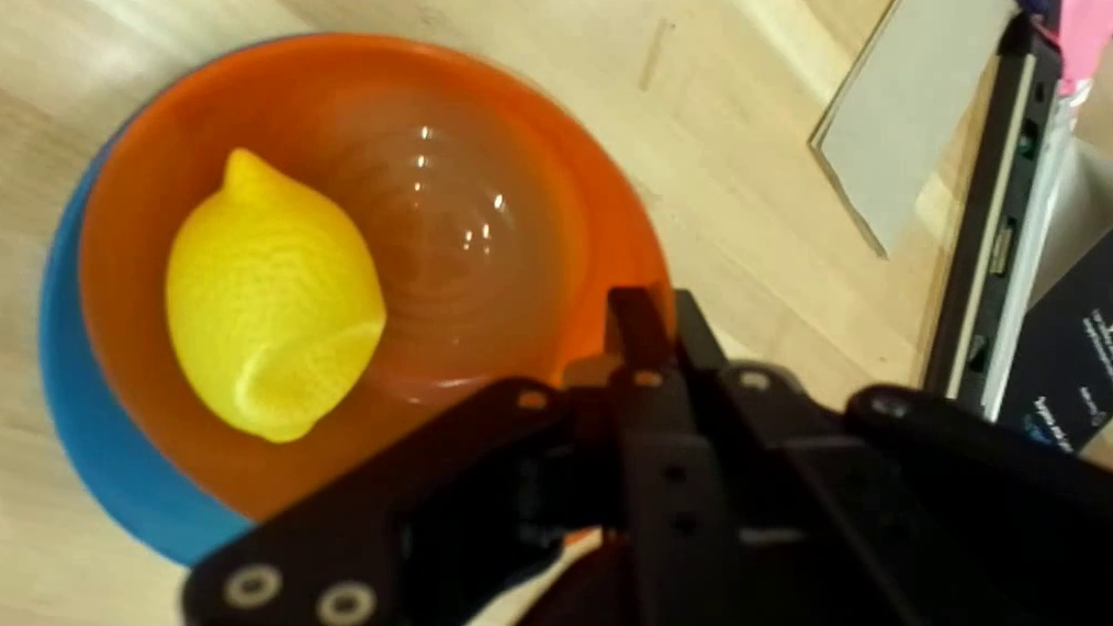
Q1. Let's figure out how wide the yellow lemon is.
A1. 5cm

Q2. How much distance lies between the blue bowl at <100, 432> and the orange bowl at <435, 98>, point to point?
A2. 10cm

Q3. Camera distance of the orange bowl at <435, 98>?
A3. 17cm

